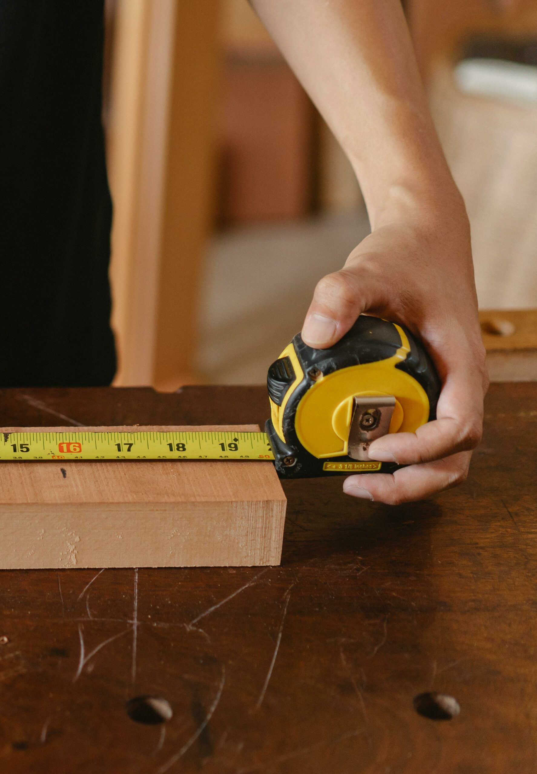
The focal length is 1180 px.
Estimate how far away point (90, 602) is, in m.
0.546
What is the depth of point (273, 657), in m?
0.518
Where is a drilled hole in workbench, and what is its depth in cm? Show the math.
Location: (149, 710)
Endpoints: (125, 707), (173, 713)
Span in pixels = √((173 − 125)² + (713 − 707)²) = 48 px
True span ≈ 2.0 cm
Distance from the camera = focal length × true span ÷ span in pixels = 1180 × 2.0 ÷ 48 = 49.2 cm
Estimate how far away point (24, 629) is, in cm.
52.4
